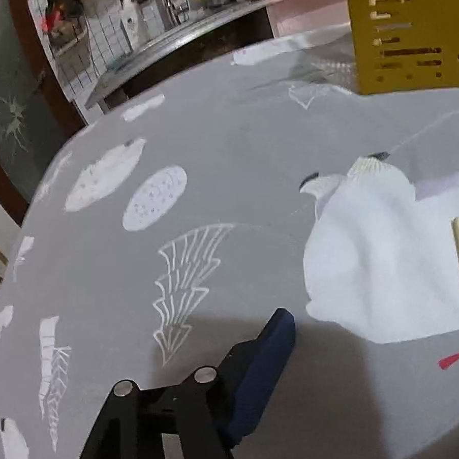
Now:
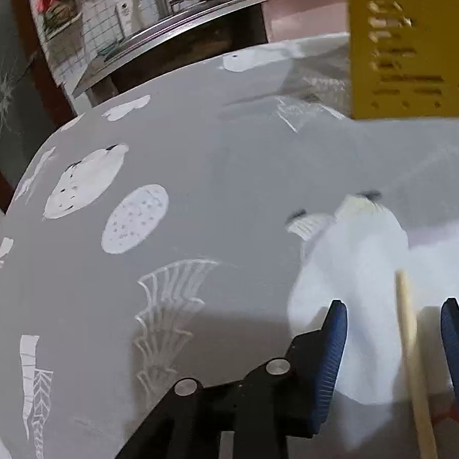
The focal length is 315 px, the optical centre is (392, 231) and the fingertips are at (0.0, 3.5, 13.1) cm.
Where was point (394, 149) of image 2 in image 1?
[400, 116]
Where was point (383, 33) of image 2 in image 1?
[381, 11]
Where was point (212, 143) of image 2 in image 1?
[227, 126]
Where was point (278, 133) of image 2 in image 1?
[289, 111]
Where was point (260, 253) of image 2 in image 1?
[275, 212]
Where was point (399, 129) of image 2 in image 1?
[405, 99]
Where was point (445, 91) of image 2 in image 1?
[445, 62]
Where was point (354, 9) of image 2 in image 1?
out of view
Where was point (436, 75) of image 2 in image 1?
[436, 47]
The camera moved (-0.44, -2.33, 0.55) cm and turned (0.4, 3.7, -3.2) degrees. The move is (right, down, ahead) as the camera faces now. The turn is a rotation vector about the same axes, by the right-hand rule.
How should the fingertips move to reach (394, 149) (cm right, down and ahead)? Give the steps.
Match in image 1: (400, 116)
Lens distortion: too large to triangulate
Depth by eye: about 19.6 cm
Right of the camera = (x - centre x) * depth / focal length = (394 - 392) * 19.6 / 315 = 0.1 cm
Down from the camera = (y - centre y) * depth / focal length = (149 - 231) * 19.6 / 315 = -5.1 cm
From the fingertips = (right, down, depth) - fingertips = (0.1, -5.1, 19.6) - (0.0, 3.5, 13.1) = (0.1, -8.6, 6.5) cm
Between the fingers? no
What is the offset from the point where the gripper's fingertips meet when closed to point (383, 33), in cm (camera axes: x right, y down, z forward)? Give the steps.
Match in image 1: (381, 11)
Lens distortion: too large to triangulate
Depth by eye: about 16.9 cm
Right of the camera: about -0.6 cm
Down from the camera: about -12.4 cm
From the fingertips = (right, down, depth) - fingertips = (-0.6, -12.4, 16.9) - (0.0, 3.5, 13.1) = (-0.6, -15.9, 3.8) cm
Between the fingers? no
